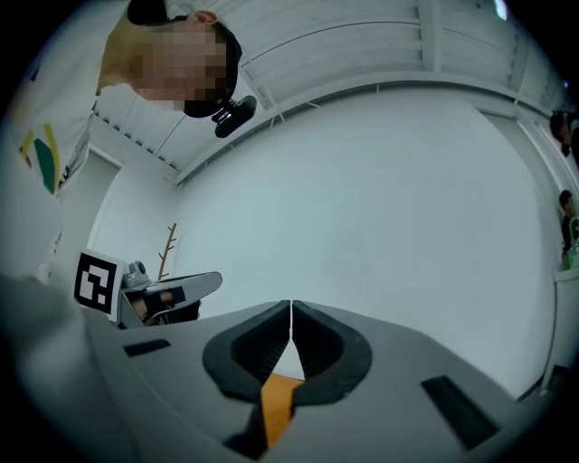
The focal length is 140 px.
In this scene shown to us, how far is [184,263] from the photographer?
3.857 feet

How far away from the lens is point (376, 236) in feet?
1.810

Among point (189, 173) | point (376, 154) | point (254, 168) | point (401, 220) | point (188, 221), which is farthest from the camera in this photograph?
point (189, 173)

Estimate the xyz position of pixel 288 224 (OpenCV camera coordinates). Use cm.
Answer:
(-1.3, -4.0, 77.8)

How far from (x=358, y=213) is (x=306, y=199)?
0.307 meters

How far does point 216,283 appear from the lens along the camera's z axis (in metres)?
0.181

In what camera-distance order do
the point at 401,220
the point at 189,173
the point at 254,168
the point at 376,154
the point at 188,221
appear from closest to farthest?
the point at 401,220
the point at 376,154
the point at 254,168
the point at 188,221
the point at 189,173

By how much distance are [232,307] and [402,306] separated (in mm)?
897

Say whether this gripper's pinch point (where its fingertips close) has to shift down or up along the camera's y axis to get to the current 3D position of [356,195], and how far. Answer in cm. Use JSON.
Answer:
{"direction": "up", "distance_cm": 23.9}

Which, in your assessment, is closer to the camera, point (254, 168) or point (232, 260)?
point (232, 260)

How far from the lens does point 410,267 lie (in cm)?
45.0

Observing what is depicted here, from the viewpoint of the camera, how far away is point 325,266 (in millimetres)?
612

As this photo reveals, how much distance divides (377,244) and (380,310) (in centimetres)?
28.0

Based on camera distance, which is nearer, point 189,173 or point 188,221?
point 188,221

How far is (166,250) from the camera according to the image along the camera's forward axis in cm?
111.4

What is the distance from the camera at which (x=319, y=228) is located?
2.251 feet

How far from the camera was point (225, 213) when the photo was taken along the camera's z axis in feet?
3.589

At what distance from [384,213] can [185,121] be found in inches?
91.20

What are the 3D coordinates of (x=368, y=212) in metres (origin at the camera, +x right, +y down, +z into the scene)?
(0.376, -0.094, 0.602)

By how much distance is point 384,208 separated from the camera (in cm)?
57.4

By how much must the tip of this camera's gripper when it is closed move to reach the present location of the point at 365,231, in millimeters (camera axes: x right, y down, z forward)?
(350, -56, 477)

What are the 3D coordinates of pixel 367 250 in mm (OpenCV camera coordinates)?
(340, 85, 551)

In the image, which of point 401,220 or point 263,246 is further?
point 263,246

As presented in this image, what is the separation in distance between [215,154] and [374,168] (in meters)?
2.022

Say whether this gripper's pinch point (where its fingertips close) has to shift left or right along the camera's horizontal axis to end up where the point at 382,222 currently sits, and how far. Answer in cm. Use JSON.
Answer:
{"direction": "right", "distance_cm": 42.9}

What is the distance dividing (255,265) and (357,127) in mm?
1205

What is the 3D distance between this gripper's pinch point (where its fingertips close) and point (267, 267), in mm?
669
